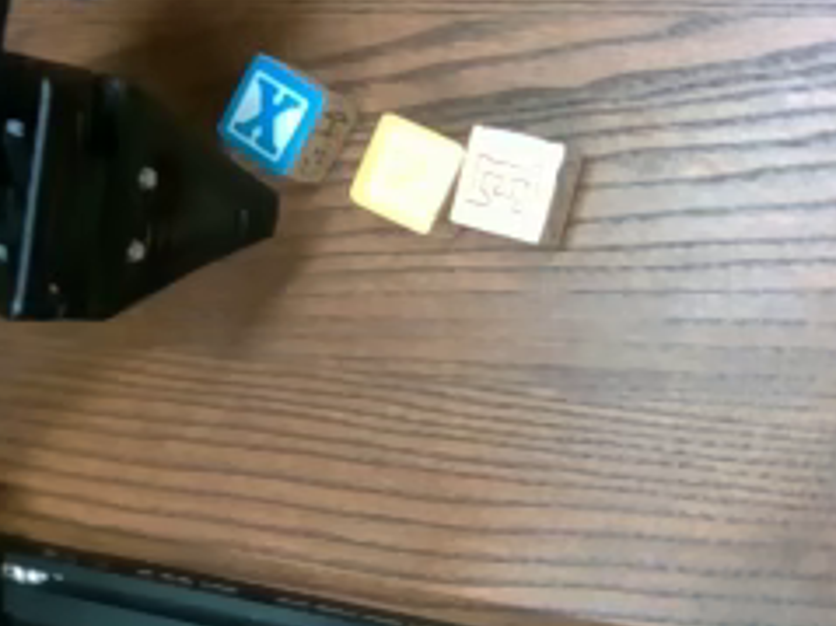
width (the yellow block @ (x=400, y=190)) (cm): 3
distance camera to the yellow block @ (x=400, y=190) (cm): 36
